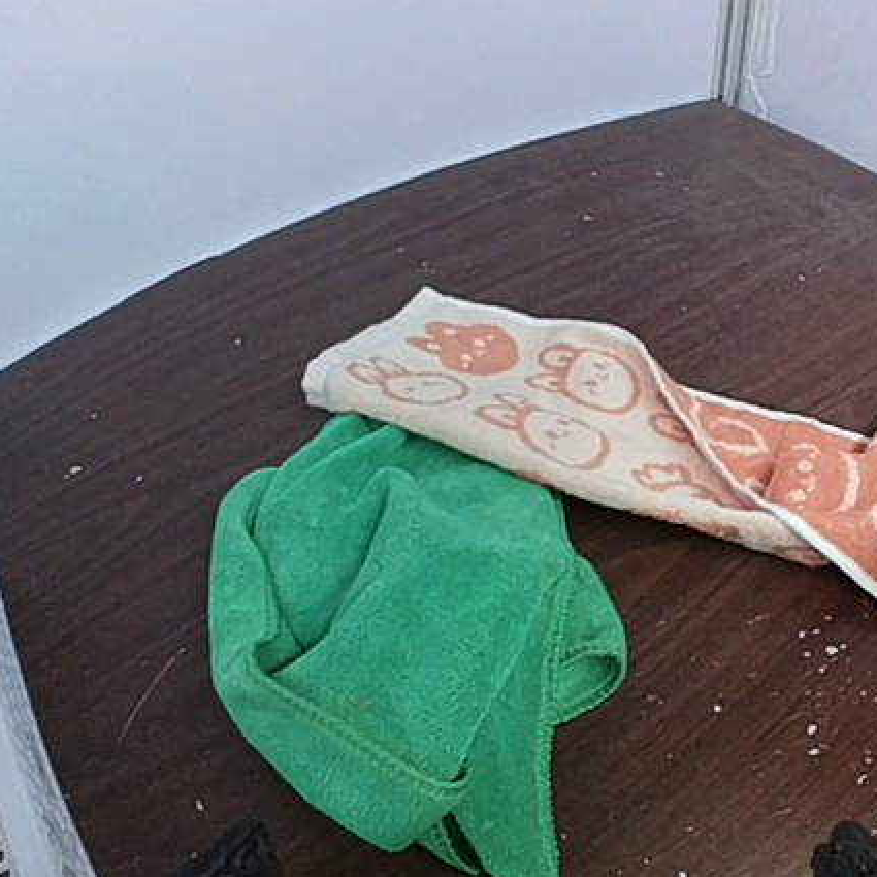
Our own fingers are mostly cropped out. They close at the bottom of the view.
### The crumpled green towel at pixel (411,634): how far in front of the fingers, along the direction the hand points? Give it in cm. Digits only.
13.1

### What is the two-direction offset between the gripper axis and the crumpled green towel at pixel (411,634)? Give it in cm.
left 4.7 and down 4.8

